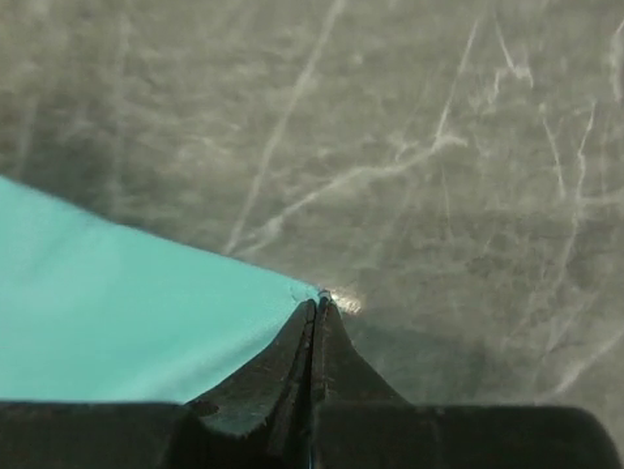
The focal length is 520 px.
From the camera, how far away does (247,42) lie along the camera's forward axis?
1.420ft

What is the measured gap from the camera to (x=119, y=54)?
1.561 ft

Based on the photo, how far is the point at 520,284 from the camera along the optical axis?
1.050 feet

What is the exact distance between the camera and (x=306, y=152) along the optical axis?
1.282 ft

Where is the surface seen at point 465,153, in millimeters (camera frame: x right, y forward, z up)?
(106, 351, 56)

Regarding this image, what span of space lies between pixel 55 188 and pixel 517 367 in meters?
0.404

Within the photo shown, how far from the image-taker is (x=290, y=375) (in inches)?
3.61

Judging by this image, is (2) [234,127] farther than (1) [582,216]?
Yes

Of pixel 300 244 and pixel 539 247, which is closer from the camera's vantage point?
pixel 539 247

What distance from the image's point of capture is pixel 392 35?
0.391 m

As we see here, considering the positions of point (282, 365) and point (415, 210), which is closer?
point (282, 365)

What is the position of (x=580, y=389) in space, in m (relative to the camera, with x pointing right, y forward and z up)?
(0.160, 0.295, -0.093)

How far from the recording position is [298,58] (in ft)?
1.355

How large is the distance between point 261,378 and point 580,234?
11.34 inches

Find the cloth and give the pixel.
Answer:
(77, 320)

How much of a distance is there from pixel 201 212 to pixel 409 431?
0.388 metres

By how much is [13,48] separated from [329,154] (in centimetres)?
36.0

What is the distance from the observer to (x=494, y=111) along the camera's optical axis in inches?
13.84
